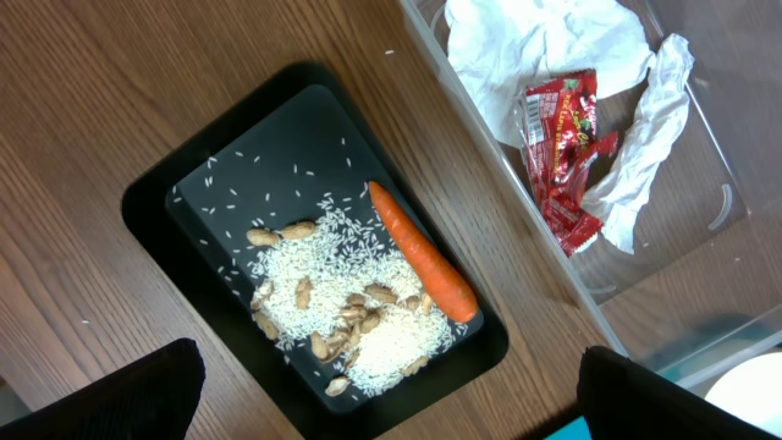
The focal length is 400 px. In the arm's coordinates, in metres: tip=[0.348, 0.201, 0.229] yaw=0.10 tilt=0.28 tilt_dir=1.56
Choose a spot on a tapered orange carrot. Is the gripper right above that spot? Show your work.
Tapered orange carrot: pixel (420, 254)
Going straight down, the gripper lands at: (383, 213)
Error right in the image ≈ 0.029 m
Error up in the image ≈ -0.032 m
Image right, in the arm's axes = (cos(yaw), sin(yaw)) = (cos(0.10), sin(0.10)) = (0.995, 0.100)
Image up, in the arm's axes = (-sin(yaw), cos(yaw)) = (-0.100, 0.995)
Move = error right × image right + error up × image up = 0.029 × (0.995, 0.100) + (-0.032) × (-0.100, 0.995) = (0.032, -0.029) m
Goal = tip + move = (0.348, 0.201) + (0.032, -0.029) = (0.380, 0.172) m
Distance to move = √(0.032² + (-0.029)²) = 0.043 m
Lined up (within 0.02 m)? 0.043 ≥ 0.02, so no
